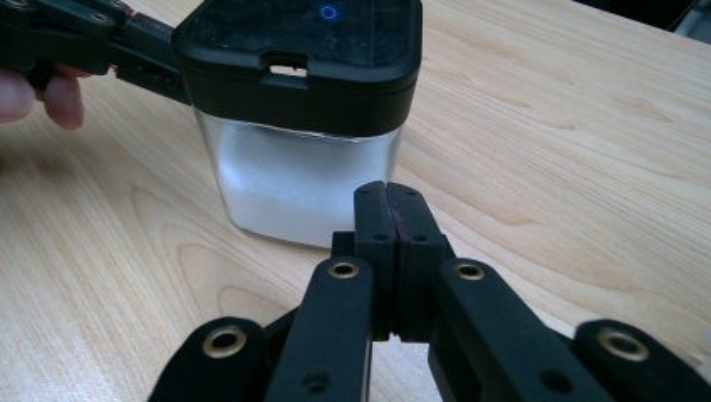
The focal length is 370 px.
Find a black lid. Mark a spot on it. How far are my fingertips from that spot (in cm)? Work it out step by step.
Where the fingertips would meet: at (383, 228), depth ~ 11.2 cm
Black lid: at (349, 39), depth ~ 10.5 cm
Ahead = object depth - fingertip depth = 10.5 - 11.2 = -0.7 cm
Right of the fingertips ~ -1.0 cm
Down from the fingertips ~ -5.6 cm
Straight-line distance = sqrt(ahead**2 + right**2 + down**2) = sqrt((-0.7)**2 + (-1.0)**2 + (-5.6)**2) = 5.7 cm
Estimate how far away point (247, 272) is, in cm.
15.0
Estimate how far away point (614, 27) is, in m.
0.346
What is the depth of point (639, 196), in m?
0.196
